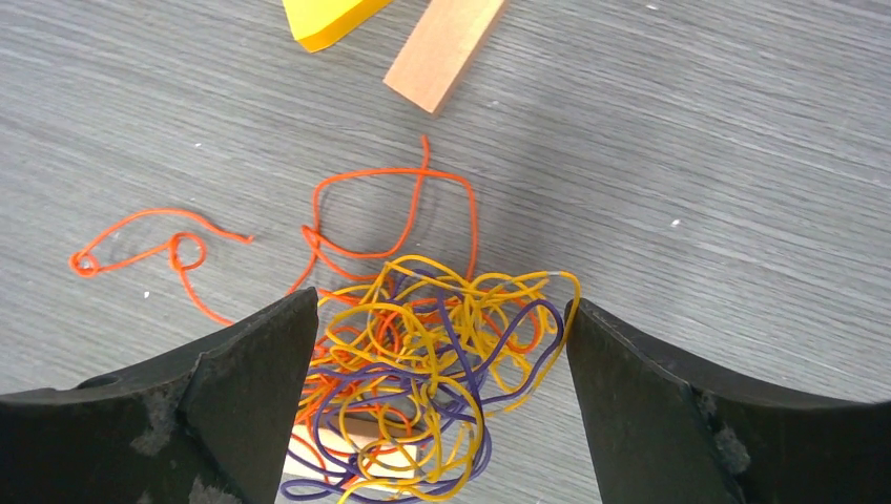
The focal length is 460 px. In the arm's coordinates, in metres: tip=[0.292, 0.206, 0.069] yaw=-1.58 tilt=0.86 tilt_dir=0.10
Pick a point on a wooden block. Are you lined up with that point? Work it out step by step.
Wooden block: at (456, 25)
Going straight down, the gripper lands at: (456, 288)
Error right in the picture ≈ 0.001 m
Error up in the picture ≈ 0.109 m
Picture right, in the arm's axes = (cos(yaw), sin(yaw)) = (cos(-1.58), sin(-1.58)) = (-0.009, -1.000)
Picture up, in the arm's axes = (-sin(yaw), cos(yaw)) = (1.000, -0.009)
Move = error right × picture right + error up × picture up = 0.001 × (-0.009, -1.000) + 0.109 × (1.000, -0.009) = (0.109, -0.002) m
Goal = tip + move = (0.292, 0.206) + (0.109, -0.002) = (0.401, 0.204) m
Distance to move = √(0.109² + (-0.002)²) = 0.109 m
Lined up (within 0.02 m)? 0.109 ≥ 0.02, so no
